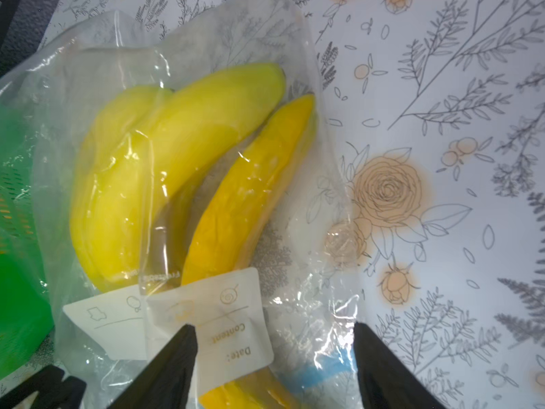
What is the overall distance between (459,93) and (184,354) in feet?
0.615

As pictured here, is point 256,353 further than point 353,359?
No

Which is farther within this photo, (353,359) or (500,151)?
(353,359)

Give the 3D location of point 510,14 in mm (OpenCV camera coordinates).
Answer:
(131, -98, 128)

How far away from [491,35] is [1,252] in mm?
389

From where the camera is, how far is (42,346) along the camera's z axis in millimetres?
300

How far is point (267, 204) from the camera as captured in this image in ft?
0.450

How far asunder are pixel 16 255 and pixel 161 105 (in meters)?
0.212

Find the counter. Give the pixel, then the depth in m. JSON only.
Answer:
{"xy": [471, 158], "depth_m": 0.132}

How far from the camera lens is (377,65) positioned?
15.3cm

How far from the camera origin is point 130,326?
0.138m

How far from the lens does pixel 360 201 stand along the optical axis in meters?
0.154

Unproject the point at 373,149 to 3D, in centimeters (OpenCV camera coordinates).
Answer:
(6.7, -3.4, 15.2)

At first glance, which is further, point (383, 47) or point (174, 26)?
point (174, 26)

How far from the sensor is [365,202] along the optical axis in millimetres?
153

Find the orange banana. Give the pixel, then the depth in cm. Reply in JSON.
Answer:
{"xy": [246, 198], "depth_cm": 12.7}

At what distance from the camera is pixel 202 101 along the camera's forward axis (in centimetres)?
12.6

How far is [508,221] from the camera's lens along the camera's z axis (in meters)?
0.126

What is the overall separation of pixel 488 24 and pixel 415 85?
0.044m
